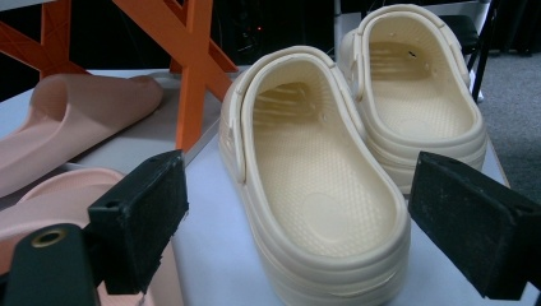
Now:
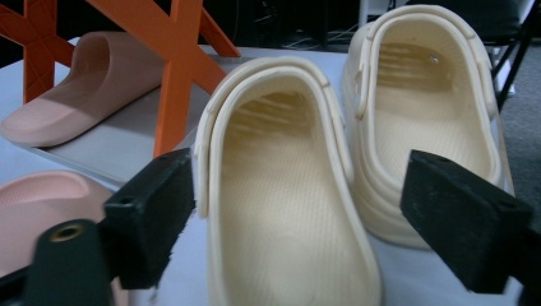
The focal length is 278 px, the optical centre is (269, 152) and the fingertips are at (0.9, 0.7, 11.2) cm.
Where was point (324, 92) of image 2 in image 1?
[332, 72]
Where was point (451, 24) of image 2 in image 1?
[423, 18]
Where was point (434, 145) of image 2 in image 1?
[425, 115]
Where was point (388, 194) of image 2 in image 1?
[395, 148]
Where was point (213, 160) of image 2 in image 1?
[246, 130]
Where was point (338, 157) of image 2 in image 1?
[351, 120]
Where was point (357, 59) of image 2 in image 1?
[350, 53]
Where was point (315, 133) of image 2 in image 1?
[323, 115]
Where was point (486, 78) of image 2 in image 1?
[459, 55]
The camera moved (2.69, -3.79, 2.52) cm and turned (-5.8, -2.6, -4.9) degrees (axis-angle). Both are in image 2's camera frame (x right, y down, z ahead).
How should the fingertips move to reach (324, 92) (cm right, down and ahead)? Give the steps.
In image 1: (332, 72)
Lens distortion: small
Corrected for the turn = (332, 72) rotated by (5.8, 2.6, 4.9) degrees = (356, 46)
Disparity in y = 46 − 92 = -46 px
Pixels from centre = 46 − 152 = -106 px
Depth = (focal length × move down − pixels from centre × move ahead) / disparity = (278 × (-3.79) − (-106) × 2.52) / (-46) = (-1053.62 − (-267.12)) / (-46) = -786.5 / (-46) = 17.1 cm
Right of the camera = (x − centre x) × depth / focal length = (324 − 269) × 17.1 / 278 = 3.4 cm
Down from the camera = (y − centre y) × depth / focal length = (92 − 152) × 17.1 / 278 = -3.7 cm
From the fingertips = (right, down, depth) − fingertips = (3.4, -3.7, 17.1) − (0.9, 0.7, 11.2) = (2.5, -4.4, 5.9) cm
Would the fingertips close on that exact spot? no
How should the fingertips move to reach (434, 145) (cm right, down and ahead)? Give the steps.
In image 1: (425, 115)
Lens distortion: small
Corrected for the turn = (425, 115) rotated by (5.8, 2.6, 4.9) degrees = (449, 99)
Disparity in y = 99 − 145 = -46 px
Pixels from centre = 99 − 152 = -53 px
Depth = (focal length × move down − pixels from centre × move ahead) / disparity = (278 × (-3.79) − (-53) × 2.52) / (-46) = (-1053.62 − (-133.56)) / (-46) = -920.06 / (-46) = 20.0 cm
Right of the camera = (x − centre x) × depth / focal length = (434 − 269) × 20.0 / 278 = 11.9 cm
Down from the camera = (y − centre y) × depth / focal length = (145 − 152) × 20.0 / 278 = -0.5 cm
From the fingertips = (right, down, depth) − fingertips = (11.9, -0.5, 20.0) − (0.9, 0.7, 11.2) = (11.0, -1.2, 8.8) cm
Would the fingertips close on that exact spot? no
